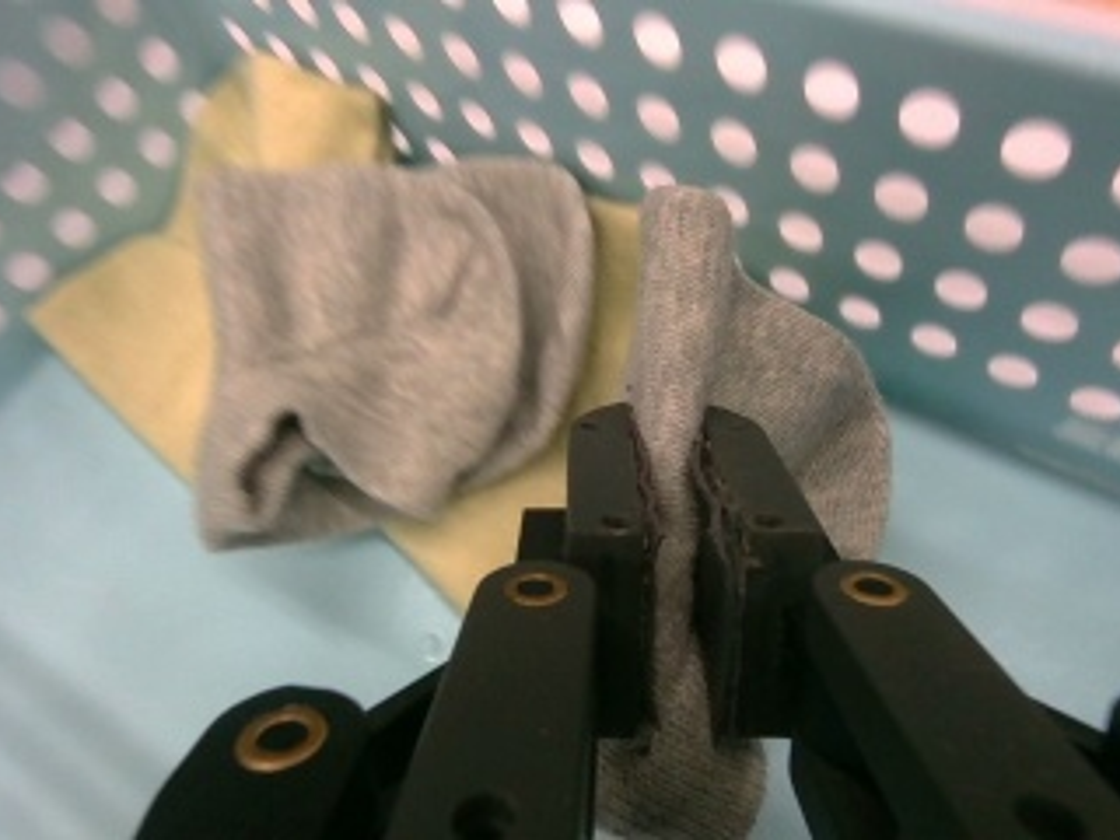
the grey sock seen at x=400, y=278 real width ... 0.07 m
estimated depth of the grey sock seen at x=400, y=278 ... 0.16 m
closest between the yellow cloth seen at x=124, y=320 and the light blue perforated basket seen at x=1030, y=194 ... The light blue perforated basket
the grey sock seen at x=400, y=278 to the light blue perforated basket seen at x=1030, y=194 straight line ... 0.11 m
